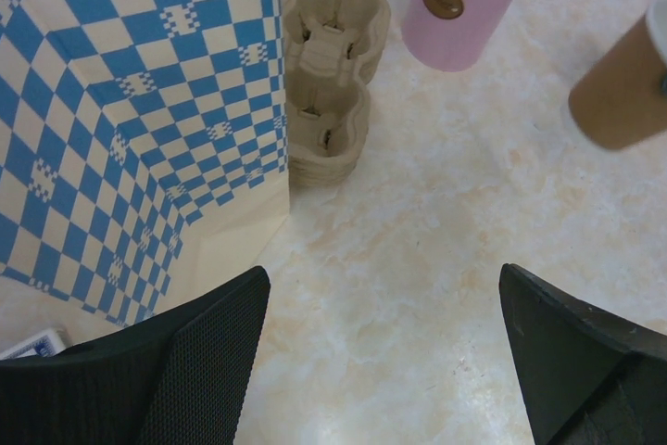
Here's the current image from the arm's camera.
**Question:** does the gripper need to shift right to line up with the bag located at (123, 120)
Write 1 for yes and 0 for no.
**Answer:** 0

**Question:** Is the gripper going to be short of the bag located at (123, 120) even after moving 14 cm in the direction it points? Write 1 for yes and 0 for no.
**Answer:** 0

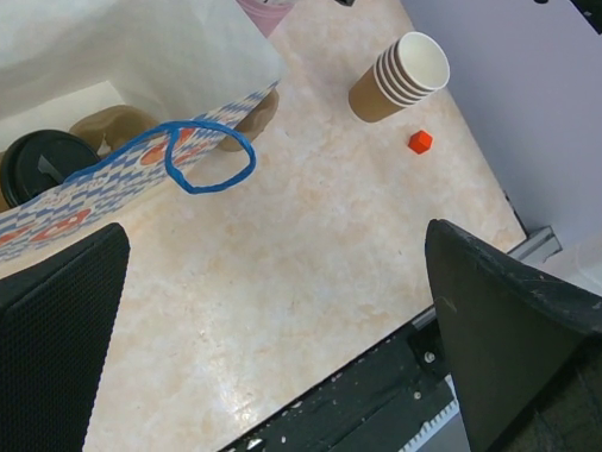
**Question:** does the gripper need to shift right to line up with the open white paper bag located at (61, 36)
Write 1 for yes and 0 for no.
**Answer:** 0

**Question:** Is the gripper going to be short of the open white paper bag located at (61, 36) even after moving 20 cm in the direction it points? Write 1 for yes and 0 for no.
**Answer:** 1

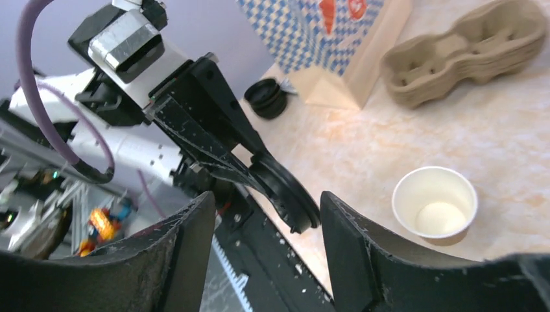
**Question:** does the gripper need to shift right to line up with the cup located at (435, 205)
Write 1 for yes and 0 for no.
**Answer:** 1

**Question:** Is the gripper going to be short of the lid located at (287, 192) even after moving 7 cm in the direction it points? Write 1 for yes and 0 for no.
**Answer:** 0

